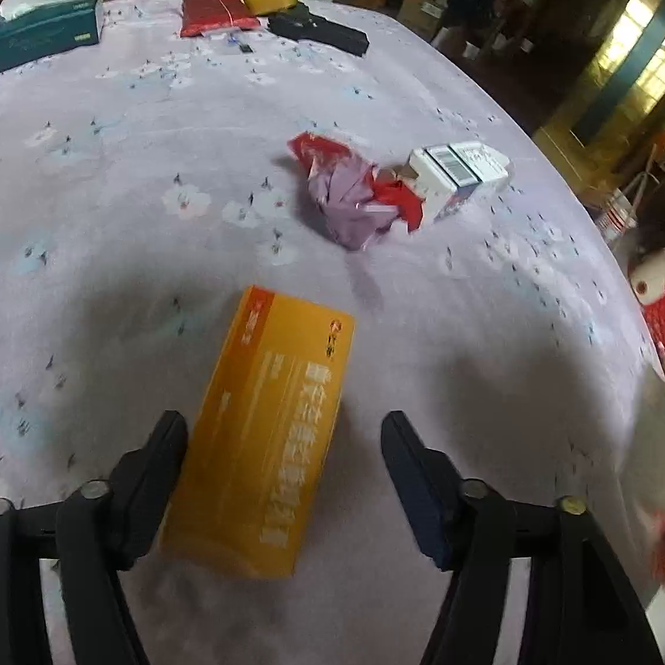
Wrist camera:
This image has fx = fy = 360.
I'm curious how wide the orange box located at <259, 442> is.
4 centimetres

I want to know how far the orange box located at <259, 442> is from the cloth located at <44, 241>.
15 centimetres

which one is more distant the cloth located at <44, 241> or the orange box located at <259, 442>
the cloth

